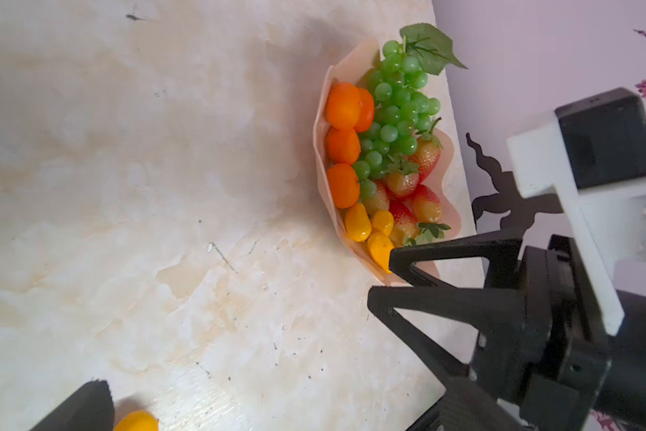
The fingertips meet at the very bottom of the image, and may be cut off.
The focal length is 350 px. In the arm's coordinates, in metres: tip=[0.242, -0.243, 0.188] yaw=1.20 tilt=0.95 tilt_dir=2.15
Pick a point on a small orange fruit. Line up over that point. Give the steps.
Small orange fruit: pixel (344, 105)
Going straight down, the gripper lands at: (100, 345)
Error right in the picture ≈ 0.177 m
Error up in the picture ≈ 0.192 m
Picture right, in the arm's axes = (cos(yaw), sin(yaw)) = (cos(1.20), sin(1.20)) = (0.362, 0.932)
Picture up, in the arm's axes = (-sin(yaw), cos(yaw)) = (-0.932, 0.362)
Move = error right × picture right + error up × picture up = 0.177 × (0.362, 0.932) + 0.192 × (-0.932, 0.362) = (-0.115, 0.234) m
New position = tip + move = (0.242, -0.243) + (-0.115, 0.234) = (0.127, -0.009) m
Distance to move = √((-0.115)² + 0.234²) = 0.261 m
Already lined up (within 0.02 m)? 0.261 ≥ 0.02, so no
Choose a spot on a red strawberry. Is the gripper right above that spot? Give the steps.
Red strawberry: pixel (424, 202)
Going straight down, the gripper lands at: (100, 345)
Error right in the picture ≈ 0.310 m
Error up in the picture ≈ 0.126 m
Picture right, in the arm's axes = (cos(yaw), sin(yaw)) = (cos(1.20), sin(1.20)) = (0.362, 0.932)
Picture up, in the arm's axes = (-sin(yaw), cos(yaw)) = (-0.932, 0.362)
Move = error right × picture right + error up × picture up = 0.310 × (0.362, 0.932) + 0.126 × (-0.932, 0.362) = (-0.005, 0.335) m
New position = tip + move = (0.242, -0.243) + (-0.005, 0.335) = (0.237, 0.092) m
Distance to move = √((-0.005)² + 0.335²) = 0.335 m
Lined up (within 0.02 m)? 0.335 ≥ 0.02, so no
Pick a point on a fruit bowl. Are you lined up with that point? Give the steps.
Fruit bowl: pixel (354, 66)
Going straight down, the gripper lands at: (100, 345)
Error right in the picture ≈ 0.205 m
Error up in the picture ≈ 0.247 m
Picture right, in the arm's axes = (cos(yaw), sin(yaw)) = (cos(1.20), sin(1.20)) = (0.362, 0.932)
Picture up, in the arm's axes = (-sin(yaw), cos(yaw)) = (-0.932, 0.362)
Move = error right × picture right + error up × picture up = 0.205 × (0.362, 0.932) + 0.247 × (-0.932, 0.362) = (-0.156, 0.280) m
New position = tip + move = (0.242, -0.243) + (-0.156, 0.280) = (0.086, 0.037) m
Distance to move = √((-0.156)² + 0.280²) = 0.321 m
Lined up (within 0.02 m)? 0.321 ≥ 0.02, so no
